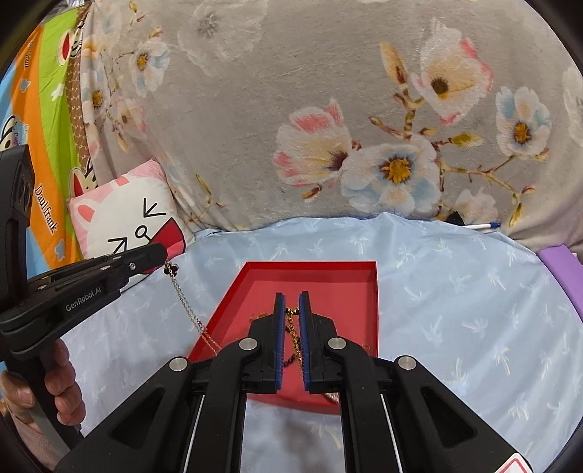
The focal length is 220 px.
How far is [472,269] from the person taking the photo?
31.5 cm

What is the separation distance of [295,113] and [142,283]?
0.574 metres

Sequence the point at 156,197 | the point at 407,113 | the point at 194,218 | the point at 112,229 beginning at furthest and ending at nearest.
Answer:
the point at 194,218 > the point at 156,197 > the point at 112,229 > the point at 407,113

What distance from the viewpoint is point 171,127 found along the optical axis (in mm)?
462

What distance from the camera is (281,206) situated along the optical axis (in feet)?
1.848

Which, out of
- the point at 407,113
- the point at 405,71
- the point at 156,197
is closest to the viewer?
the point at 405,71

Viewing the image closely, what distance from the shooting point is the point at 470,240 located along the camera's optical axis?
1.161 ft

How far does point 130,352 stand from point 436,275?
0.592m

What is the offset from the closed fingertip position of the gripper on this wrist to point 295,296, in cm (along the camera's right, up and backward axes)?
(0.3, -5.5, -26.5)

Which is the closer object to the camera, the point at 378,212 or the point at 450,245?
the point at 450,245

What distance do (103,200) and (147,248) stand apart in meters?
0.548

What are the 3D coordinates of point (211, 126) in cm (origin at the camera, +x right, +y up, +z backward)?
(-18.7, 27.0, -44.2)

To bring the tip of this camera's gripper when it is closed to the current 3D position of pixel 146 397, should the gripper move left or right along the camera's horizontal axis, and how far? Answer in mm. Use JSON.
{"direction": "left", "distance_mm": 45}

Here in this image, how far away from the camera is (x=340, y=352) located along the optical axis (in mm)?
72

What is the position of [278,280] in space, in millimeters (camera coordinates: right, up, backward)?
(-27, -70, -435)

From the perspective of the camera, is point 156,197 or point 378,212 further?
point 156,197

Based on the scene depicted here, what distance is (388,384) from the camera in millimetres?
61

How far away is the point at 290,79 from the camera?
332 mm

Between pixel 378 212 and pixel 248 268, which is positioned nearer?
pixel 248 268

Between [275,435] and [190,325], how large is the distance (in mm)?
260

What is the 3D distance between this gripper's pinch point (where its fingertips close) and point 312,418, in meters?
0.191

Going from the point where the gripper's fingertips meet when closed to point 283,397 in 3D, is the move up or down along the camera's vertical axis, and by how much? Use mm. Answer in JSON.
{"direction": "down", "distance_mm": 128}

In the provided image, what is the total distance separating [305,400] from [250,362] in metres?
0.179

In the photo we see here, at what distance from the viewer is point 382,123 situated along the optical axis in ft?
1.145

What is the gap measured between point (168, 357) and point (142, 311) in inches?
6.87

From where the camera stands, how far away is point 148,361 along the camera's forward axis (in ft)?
0.997

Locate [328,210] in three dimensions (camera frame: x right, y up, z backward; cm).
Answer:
(8.6, 8.4, -53.6)
